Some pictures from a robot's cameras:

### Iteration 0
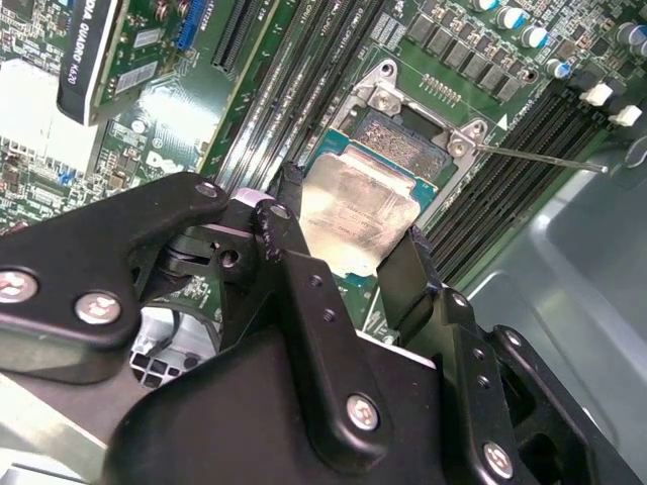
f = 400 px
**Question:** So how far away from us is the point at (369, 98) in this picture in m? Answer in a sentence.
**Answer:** It's about 0.192 metres away.

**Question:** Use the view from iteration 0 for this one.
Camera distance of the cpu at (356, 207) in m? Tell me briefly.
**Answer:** Maybe 0.142 metres.

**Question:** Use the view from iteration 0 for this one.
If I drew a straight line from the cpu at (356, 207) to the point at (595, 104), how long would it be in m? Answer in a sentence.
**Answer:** I get 0.128 metres.


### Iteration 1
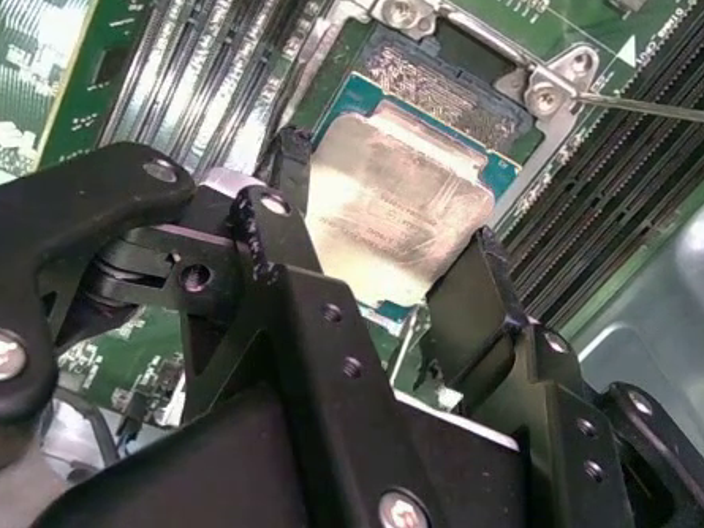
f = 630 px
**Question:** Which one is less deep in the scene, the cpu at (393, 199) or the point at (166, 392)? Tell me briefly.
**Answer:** the cpu at (393, 199)

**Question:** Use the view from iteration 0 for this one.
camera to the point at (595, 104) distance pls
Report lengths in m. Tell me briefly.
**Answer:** Roughly 0.179 metres.


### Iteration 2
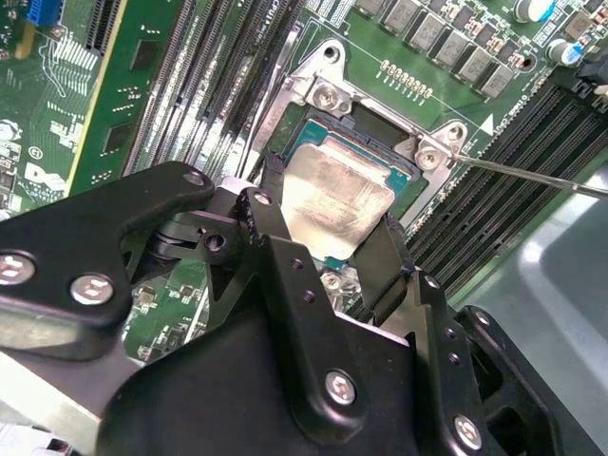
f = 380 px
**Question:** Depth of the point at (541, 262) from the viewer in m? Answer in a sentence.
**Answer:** The depth is 0.164 metres.

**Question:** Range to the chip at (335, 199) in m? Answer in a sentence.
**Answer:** I'd say 0.143 metres.

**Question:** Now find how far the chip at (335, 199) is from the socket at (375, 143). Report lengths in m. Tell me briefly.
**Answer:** About 0.026 metres, straight-line.

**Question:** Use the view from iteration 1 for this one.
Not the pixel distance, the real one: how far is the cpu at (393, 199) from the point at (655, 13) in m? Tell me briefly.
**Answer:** About 0.089 metres.

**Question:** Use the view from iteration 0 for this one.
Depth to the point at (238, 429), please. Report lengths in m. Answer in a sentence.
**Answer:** That's 0.057 metres.

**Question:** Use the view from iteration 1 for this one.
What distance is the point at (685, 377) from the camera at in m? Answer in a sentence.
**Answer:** It's about 0.178 metres away.

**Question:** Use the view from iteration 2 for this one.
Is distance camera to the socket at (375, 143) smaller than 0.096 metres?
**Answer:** Nope.

